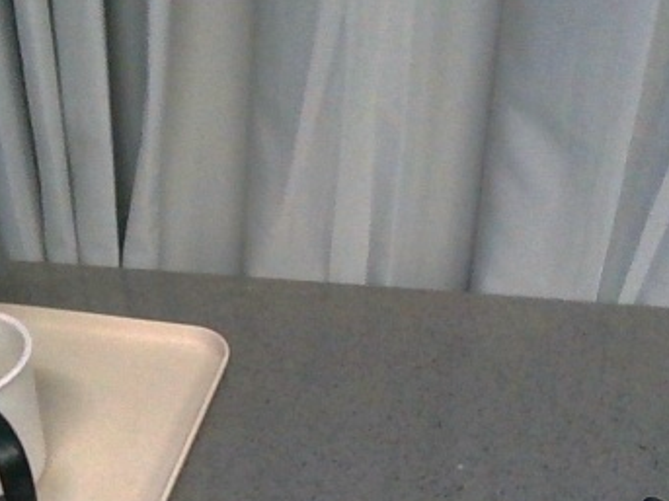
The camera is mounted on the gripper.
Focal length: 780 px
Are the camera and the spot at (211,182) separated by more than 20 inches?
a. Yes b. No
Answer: a. Yes
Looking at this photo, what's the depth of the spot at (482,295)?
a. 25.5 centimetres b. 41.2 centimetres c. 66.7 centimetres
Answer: c. 66.7 centimetres
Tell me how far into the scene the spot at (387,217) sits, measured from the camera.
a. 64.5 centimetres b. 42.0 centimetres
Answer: a. 64.5 centimetres
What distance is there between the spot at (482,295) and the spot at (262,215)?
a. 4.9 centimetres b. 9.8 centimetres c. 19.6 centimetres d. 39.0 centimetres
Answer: c. 19.6 centimetres
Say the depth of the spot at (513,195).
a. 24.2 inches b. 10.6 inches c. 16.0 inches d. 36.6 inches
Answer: a. 24.2 inches
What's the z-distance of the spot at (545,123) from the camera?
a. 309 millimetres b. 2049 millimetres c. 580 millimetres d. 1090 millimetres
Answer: c. 580 millimetres
